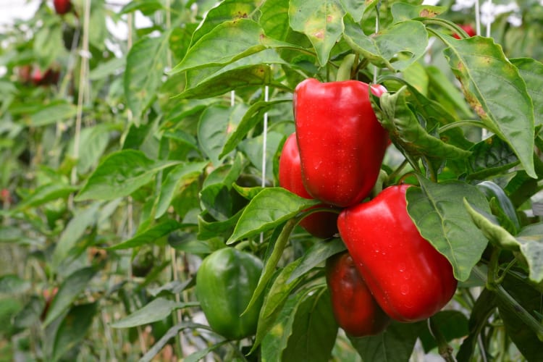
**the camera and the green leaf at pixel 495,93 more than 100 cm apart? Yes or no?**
no

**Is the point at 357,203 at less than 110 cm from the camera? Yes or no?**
yes

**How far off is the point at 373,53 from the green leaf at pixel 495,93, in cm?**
It's about 10 cm.

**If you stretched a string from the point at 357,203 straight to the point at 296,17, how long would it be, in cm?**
They're about 17 cm apart.

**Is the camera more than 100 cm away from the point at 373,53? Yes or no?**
no

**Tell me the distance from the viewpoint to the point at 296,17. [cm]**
The depth is 82 cm.

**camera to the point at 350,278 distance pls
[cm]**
The camera is 88 cm from the point at 350,278.

